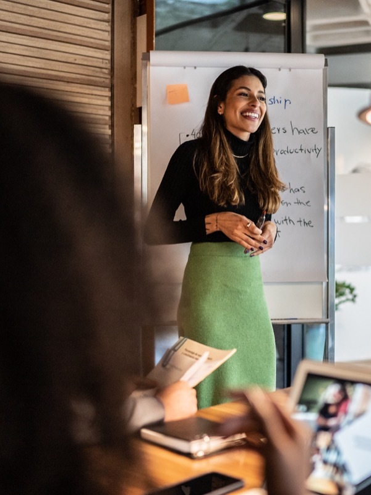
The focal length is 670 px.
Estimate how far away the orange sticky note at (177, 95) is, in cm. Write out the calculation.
Endpoints: (166, 94), (188, 94)
Physical size: about 11.0 cm
Apparent size = 188 - 166 = 22 px
Depth = focal length * physical size / apparent size = 670 * 11.0 / 22 = 335.0 cm
